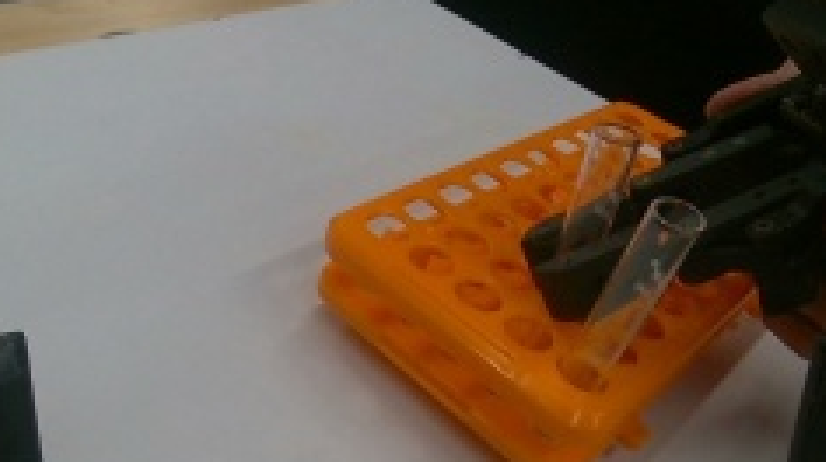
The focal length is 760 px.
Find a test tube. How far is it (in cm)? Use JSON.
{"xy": [673, 222], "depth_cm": 21.6}
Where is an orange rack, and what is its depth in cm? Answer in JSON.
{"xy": [428, 285], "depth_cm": 26.9}
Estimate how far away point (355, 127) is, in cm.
43.7
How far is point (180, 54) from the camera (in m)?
0.458
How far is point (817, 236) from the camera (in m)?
0.231
